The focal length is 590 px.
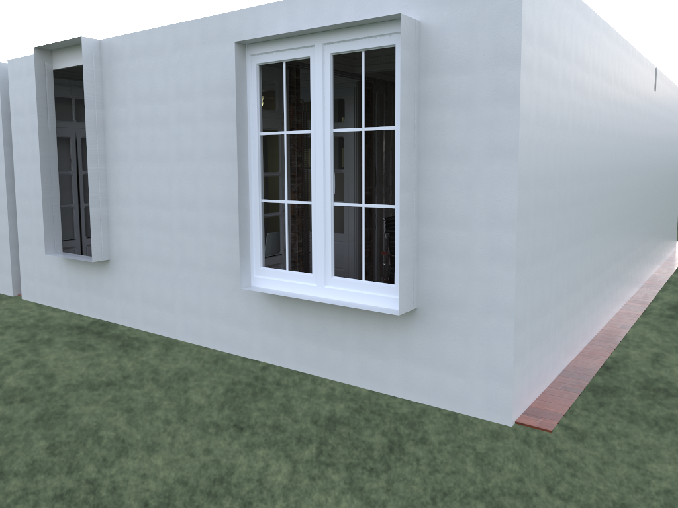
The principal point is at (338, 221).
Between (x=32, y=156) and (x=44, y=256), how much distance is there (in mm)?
1220

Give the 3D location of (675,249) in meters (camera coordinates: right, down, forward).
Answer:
(6.47, 0.53, 11.27)

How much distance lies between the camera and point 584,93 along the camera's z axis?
491 cm

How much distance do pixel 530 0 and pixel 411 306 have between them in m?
2.14

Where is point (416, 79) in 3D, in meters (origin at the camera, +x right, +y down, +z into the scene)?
(0.53, -0.96, 3.98)

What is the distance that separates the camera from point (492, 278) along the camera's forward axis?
12.6 feet

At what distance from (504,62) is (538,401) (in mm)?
2382

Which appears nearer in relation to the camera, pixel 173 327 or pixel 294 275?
pixel 294 275

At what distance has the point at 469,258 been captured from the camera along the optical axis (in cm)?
391

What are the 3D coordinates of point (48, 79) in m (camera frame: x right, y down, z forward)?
(-3.29, -1.60, 6.63)

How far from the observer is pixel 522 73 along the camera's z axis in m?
3.64

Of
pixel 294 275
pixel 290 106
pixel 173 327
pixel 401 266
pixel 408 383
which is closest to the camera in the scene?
pixel 401 266

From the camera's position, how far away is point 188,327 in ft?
18.6

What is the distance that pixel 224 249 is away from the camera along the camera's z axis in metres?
5.28

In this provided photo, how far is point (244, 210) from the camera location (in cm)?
482

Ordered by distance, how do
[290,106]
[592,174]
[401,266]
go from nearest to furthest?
[401,266], [592,174], [290,106]

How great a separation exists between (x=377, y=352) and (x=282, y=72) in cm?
326

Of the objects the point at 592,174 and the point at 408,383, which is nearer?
the point at 408,383

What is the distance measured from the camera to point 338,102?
7.93 m

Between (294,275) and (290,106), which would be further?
(290,106)

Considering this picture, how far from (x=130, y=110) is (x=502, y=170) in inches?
153

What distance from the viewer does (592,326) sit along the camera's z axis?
18.5 ft

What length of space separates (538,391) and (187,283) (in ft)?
10.7
